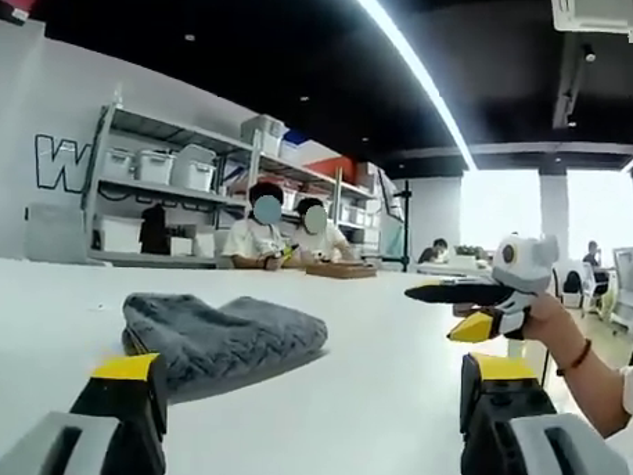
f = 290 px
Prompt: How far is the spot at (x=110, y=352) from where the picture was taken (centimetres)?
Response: about 27.1cm

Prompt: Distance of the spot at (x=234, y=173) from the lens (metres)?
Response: about 3.329m

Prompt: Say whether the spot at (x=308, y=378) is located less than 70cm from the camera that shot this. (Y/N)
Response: Y

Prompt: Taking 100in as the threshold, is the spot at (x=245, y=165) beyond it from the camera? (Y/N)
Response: Y

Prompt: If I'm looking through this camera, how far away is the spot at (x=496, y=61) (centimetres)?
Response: about 229.8cm

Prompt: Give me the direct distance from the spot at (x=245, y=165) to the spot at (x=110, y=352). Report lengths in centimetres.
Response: about 332.2cm

